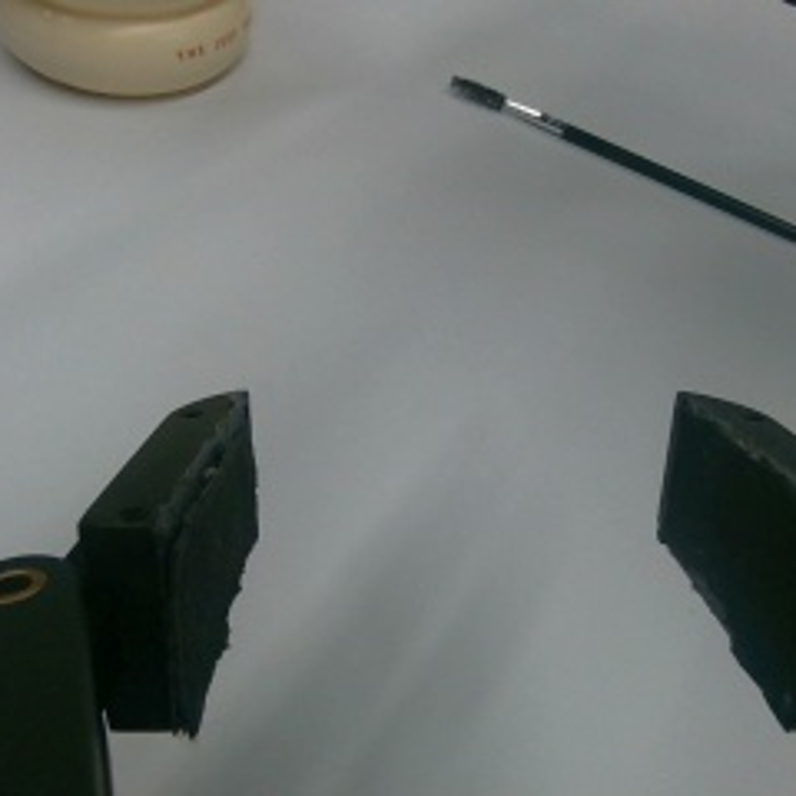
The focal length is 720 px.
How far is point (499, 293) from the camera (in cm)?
25.8
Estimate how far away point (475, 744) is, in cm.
16.9
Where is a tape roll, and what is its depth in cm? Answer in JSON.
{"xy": [137, 54], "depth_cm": 26.9}
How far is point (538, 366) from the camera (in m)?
0.241
